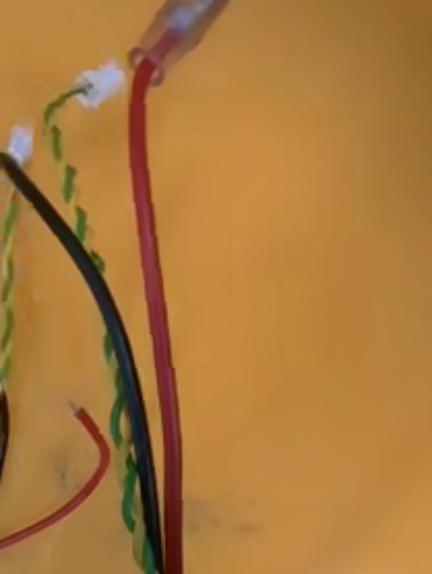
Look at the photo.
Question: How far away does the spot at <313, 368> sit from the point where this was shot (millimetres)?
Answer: 172 millimetres

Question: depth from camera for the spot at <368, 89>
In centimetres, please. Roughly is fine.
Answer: 16 centimetres

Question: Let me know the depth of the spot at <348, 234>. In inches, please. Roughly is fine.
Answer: 7 inches

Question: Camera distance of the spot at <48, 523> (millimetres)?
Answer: 176 millimetres

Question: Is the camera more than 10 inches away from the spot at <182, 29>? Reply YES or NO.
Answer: NO

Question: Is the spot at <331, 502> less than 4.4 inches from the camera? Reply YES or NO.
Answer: NO

